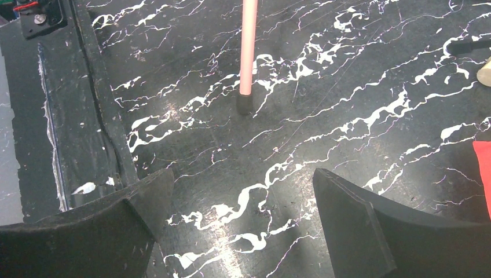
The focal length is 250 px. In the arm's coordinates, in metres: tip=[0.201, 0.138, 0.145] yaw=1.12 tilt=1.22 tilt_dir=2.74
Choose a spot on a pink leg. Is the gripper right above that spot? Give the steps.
Pink leg: pixel (248, 18)
Spot straight below the gripper: (257, 200)
Offset right in the image ≈ 0.001 m
Offset up in the image ≈ 0.154 m
Image right, in the arm's axes = (cos(yaw), sin(yaw)) = (cos(1.12), sin(1.12)) = (0.436, 0.900)
Image up, in the arm's axes = (-sin(yaw), cos(yaw)) = (-0.900, 0.436)
Move = offset right × image right + offset up × image up = 0.001 × (0.436, 0.900) + 0.154 × (-0.900, 0.436) = (-0.138, 0.068) m
Goal = tip + move = (0.201, 0.138) + (-0.138, 0.068) = (0.063, 0.206) m
Length of the move = √((-0.138)² + 0.068²) = 0.154 m
Lined up (within 0.02 m)? 0.154 ≥ 0.02, so no
